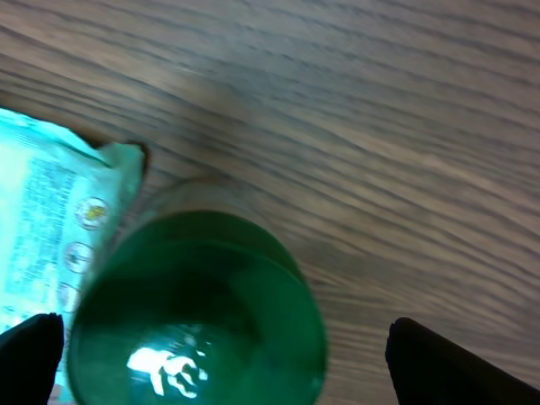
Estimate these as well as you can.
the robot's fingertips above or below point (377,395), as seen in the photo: above
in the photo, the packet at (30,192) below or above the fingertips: above
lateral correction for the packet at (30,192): 0.074 m left
